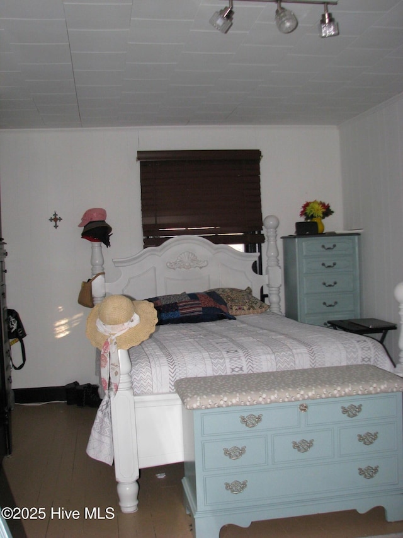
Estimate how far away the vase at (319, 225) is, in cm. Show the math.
Edges: (318, 217), (318, 233)
Actual size ≈ 14.7 cm
Apparent size = 233 − 217 = 16 px
Focal length ≈ 490 px
Distance from the camera = focal length × actual size / apparent size = 490 × 14.7 / 16 = 450.2 cm
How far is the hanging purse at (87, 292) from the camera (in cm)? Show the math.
Edges: (101, 271), (89, 308)
Actual size ≈ 33.3 cm
Apparent size = √((101 − 89)² + (308 − 271)²) = 39 px
Distance from the camera = focal length × actual size / apparent size = 490 × 33.3 / 39 = 418.4 cm
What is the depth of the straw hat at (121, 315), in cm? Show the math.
Edges: (86, 322), (157, 322)
Actual size ≈ 35.0 cm
Apparent size = 157 − 86 = 71 px
Distance from the camera = focal length × actual size / apparent size = 490 × 35.0 / 71 = 241.5 cm
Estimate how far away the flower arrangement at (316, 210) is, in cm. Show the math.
Edges: (299, 214), (333, 211)
Actual size ≈ 31.8 cm
Apparent size = √((333 − 299)² + (214 − 211)²) = 34 px
Distance from the camera = focal length × actual size / apparent size = 490 × 31.8 / 34 = 458.3 cm
